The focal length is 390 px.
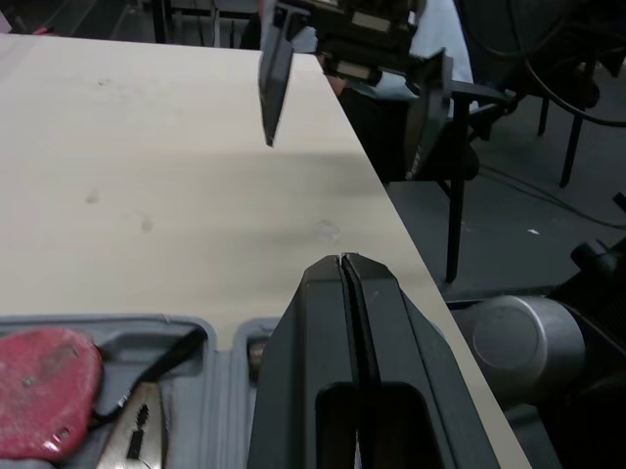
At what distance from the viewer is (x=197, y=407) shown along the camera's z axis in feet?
0.595

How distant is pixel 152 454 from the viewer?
163 mm

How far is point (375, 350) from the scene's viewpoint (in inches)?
2.49

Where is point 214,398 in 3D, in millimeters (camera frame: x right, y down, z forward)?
(-46, 78, 185)

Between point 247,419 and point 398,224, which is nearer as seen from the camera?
point 247,419

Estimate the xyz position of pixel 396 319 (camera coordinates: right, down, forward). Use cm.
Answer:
(1.5, 1.5, 6.9)

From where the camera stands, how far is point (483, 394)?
0.216 meters

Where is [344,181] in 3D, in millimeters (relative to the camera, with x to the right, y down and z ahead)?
(31, -49, 351)

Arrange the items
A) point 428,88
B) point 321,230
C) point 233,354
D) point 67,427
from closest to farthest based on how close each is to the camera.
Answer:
point 67,427 < point 233,354 < point 428,88 < point 321,230

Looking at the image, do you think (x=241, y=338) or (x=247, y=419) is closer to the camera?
(x=247, y=419)

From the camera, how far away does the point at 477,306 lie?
1.229 feet

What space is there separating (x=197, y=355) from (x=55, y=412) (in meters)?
0.064

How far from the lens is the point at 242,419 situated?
0.585ft

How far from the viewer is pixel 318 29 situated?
8.91 inches

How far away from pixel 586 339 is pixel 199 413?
327 millimetres

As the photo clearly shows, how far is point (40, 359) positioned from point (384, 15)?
0.846 feet

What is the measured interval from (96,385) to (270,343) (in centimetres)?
15.5

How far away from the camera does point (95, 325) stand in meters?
0.214

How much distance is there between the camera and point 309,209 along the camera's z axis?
1.036 feet

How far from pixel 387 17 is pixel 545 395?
32.1cm

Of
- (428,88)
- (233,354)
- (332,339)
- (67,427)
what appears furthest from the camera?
(428,88)

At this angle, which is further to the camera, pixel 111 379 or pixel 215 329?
pixel 215 329
